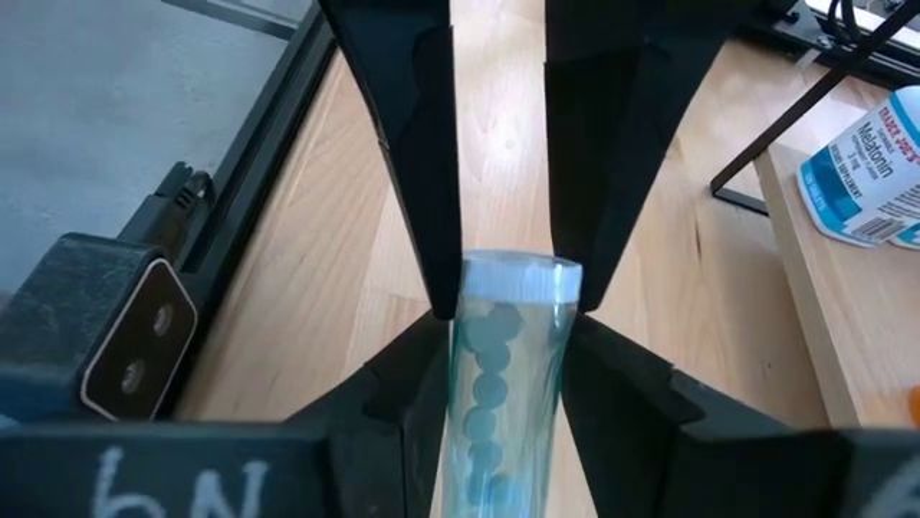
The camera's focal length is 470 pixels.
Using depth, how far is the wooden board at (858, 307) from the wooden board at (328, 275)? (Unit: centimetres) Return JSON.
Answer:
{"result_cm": 24.3}
